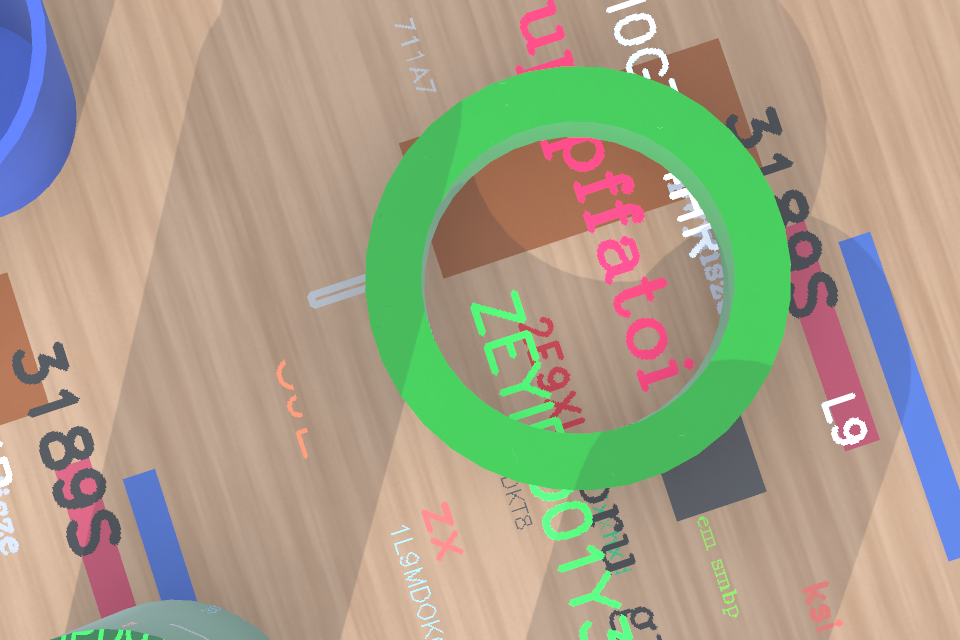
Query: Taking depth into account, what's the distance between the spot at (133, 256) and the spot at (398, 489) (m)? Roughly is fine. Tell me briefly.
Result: Just about 0.09 meters.
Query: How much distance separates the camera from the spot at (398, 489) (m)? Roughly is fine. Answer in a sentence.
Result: It's 0.52 meters away.
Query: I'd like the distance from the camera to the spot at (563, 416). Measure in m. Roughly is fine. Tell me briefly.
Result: 0.52 meters or so.
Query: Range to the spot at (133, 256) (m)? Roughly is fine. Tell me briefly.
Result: Roughly 0.52 meters from the viewpoint.
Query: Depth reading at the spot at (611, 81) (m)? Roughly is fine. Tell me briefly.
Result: Close to 0.50 meters.
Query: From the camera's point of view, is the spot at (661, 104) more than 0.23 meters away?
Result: Yes
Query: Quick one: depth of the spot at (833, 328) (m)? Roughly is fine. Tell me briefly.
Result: Approximately 0.52 meters.
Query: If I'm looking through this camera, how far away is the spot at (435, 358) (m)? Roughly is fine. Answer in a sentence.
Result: It's roughly 0.50 meters from the lens.
